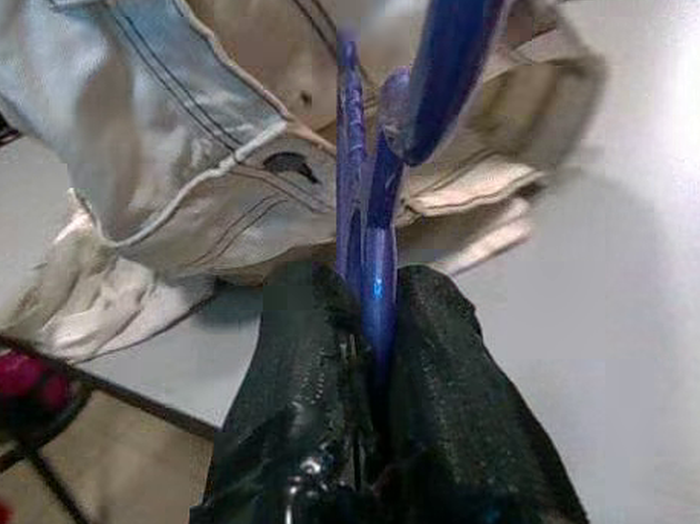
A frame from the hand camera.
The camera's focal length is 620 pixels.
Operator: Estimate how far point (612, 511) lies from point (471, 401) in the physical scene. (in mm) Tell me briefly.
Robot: Best guess: 179 mm.
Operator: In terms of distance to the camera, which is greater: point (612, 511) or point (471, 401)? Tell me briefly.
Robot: Probably point (612, 511).
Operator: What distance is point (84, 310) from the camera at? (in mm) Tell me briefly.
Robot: Around 380 mm.
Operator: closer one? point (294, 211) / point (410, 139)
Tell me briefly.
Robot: Point (410, 139), I think.
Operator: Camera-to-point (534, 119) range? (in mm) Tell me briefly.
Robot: It's about 364 mm away.
